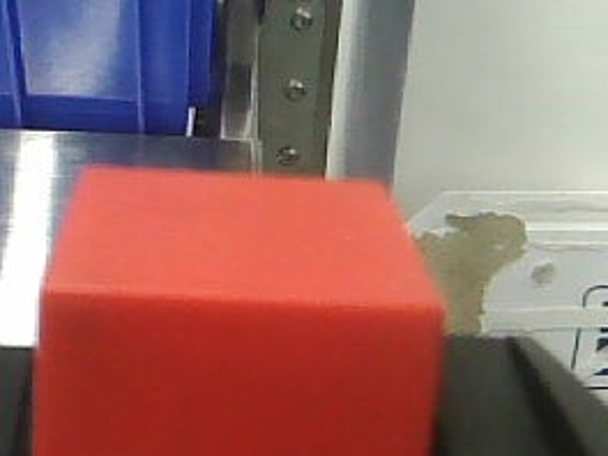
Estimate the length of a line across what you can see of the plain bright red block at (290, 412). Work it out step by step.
Actual size ≈ 3.3 cm
Edge pixels: (36, 398), (431, 420)
Size in the image = √((431 − 36)² + (420 − 398)²) = 396 px
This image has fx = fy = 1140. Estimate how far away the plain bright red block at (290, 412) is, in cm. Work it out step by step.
Depth = focal length × actual size / size in the image = 1140 × 3.3 / 396 = 9.5 cm
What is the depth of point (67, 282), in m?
0.09
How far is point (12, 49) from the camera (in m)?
0.56
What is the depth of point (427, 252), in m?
0.86
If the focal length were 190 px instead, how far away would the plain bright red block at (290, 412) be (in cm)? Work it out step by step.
Depth = focal length × actual size / size in the image = 190 × 3.3 / 396 = 1.6 cm
